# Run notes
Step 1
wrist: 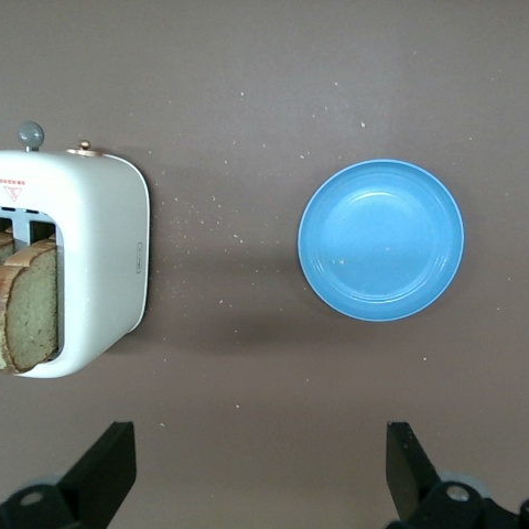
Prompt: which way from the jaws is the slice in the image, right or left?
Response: Left

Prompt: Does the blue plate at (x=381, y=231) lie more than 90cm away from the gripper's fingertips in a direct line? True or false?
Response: False

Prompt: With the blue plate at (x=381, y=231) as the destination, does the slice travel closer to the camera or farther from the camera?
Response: Farther

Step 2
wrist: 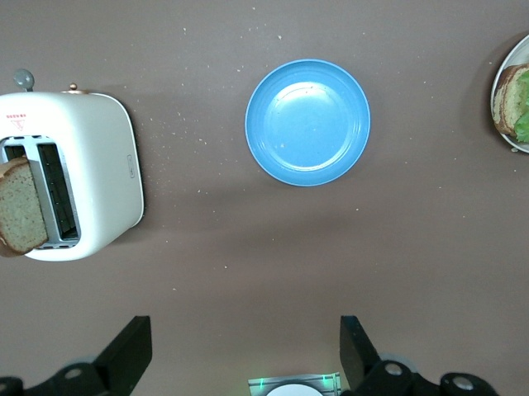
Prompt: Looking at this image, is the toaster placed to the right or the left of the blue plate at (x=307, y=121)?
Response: Left

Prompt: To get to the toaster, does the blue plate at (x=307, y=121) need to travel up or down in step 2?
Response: Down

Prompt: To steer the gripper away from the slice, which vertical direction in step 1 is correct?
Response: Down

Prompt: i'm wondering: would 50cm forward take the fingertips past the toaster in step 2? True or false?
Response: True

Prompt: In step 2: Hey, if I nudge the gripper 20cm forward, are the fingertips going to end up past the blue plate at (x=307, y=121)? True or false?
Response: False

